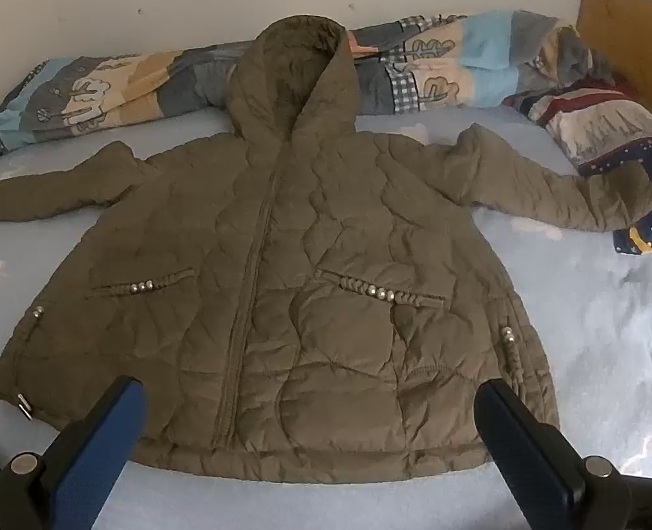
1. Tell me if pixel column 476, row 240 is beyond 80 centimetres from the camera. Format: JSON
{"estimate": false}
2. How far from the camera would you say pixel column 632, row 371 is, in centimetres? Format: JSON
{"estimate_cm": 29.9}
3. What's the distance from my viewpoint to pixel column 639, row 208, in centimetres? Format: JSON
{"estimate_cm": 46.6}
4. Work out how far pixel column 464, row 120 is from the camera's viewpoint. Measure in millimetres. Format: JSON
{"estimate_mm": 791}
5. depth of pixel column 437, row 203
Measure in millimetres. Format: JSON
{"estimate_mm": 475}
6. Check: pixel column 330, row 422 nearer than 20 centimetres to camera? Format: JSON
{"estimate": false}
